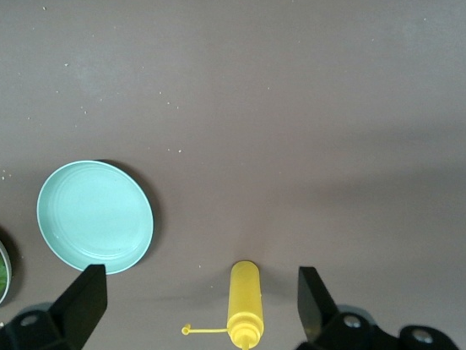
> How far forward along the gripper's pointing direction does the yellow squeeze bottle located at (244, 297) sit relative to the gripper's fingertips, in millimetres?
around 266 millimetres
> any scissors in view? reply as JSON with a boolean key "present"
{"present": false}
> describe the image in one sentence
A black two-finger gripper is over a plain grey-brown surface with a light teal round plate, a yellow squeeze bottle with an attached cap, and part of a white-rimmed round item with green inside at the left edge.
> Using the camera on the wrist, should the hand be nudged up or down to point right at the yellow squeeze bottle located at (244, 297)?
down
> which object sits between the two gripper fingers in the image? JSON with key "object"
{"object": "yellow squeeze bottle"}
